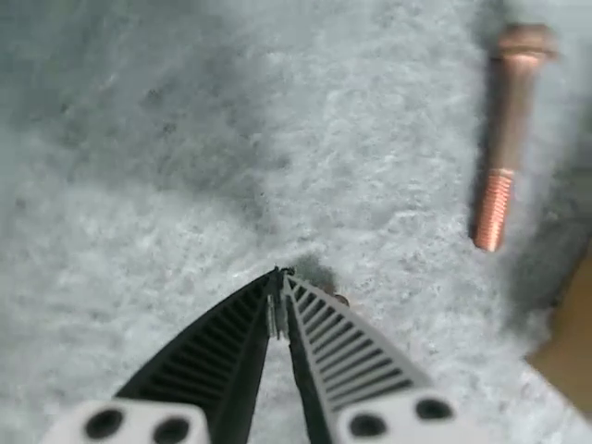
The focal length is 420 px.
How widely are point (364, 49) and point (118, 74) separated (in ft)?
0.261

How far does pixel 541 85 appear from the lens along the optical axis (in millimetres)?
149

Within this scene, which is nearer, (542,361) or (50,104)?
(50,104)

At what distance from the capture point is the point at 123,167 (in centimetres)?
13.7

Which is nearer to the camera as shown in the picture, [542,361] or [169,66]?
[169,66]

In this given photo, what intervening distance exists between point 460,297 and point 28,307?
0.512 feet

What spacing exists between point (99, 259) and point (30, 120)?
0.049 meters

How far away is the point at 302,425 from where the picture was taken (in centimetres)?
16.5

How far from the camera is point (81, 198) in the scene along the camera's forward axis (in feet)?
0.449

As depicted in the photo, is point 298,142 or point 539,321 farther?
point 539,321

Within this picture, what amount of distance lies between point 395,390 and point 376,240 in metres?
0.077

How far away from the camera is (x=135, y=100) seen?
0.133m

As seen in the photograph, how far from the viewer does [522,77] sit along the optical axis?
0.457 ft

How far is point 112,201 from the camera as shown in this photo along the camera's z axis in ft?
0.454

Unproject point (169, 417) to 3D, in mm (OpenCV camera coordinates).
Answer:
(-22, 34, 74)

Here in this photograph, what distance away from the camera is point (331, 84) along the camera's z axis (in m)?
0.140

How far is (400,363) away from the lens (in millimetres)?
89

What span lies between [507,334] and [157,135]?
0.501 feet

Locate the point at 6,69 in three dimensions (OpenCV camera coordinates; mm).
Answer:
(-89, -47, 127)

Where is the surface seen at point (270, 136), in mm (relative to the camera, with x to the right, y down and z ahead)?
(-9, -29, 141)

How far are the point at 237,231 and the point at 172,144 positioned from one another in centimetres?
3.6
